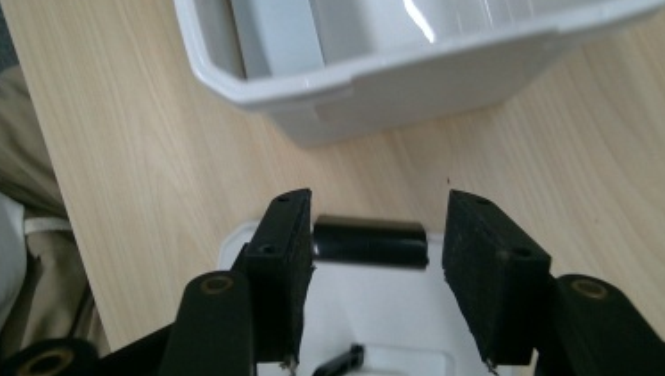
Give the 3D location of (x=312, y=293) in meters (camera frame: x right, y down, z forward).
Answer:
(-0.011, 0.061, 0.223)

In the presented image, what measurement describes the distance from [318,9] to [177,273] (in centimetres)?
20.2

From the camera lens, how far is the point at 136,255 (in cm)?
25.9

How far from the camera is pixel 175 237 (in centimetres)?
25.9

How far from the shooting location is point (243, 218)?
10.18 inches

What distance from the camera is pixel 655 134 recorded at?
0.821 ft

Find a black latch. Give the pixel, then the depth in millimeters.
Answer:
[369, 243], 223 millimeters

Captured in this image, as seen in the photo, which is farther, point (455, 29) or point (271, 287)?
point (455, 29)

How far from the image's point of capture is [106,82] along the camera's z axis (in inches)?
10.74

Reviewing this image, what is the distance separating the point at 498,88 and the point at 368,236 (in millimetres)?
109

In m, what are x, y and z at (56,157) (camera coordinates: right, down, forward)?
(-0.190, -0.021, 0.268)

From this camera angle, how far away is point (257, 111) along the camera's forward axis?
139mm

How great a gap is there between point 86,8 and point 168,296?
0.213m

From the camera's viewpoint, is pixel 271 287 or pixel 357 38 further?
pixel 357 38

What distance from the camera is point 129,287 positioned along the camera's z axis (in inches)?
10.11

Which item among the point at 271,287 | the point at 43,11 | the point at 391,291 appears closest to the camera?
the point at 271,287

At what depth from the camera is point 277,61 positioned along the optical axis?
0.826ft
